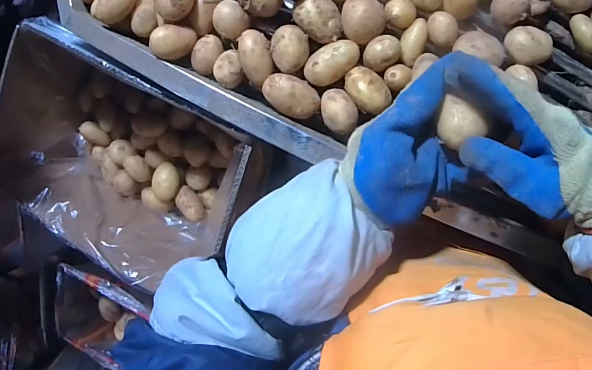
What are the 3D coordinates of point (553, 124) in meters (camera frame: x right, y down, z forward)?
(0.178, -0.036, 0.222)

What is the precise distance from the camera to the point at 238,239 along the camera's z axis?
309 millimetres

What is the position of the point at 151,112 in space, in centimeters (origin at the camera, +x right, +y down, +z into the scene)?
(-25.6, -11.5, 63.1)

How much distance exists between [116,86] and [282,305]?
0.531 m

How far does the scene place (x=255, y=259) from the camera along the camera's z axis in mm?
289

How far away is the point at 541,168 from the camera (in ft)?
0.773

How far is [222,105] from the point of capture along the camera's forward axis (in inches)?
15.01

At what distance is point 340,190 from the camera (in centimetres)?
28.3

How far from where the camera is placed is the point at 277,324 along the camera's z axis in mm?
307

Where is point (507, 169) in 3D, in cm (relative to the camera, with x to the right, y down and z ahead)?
(15.1, -0.7, 24.7)

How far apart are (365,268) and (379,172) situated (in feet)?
0.257

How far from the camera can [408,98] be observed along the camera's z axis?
10.95 inches

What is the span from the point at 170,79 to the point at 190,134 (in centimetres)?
26.3

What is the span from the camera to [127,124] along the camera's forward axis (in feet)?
2.144

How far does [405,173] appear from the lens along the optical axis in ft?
0.914

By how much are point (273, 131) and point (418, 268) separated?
0.634 feet

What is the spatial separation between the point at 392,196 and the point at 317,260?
75 mm

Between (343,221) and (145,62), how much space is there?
0.918 feet
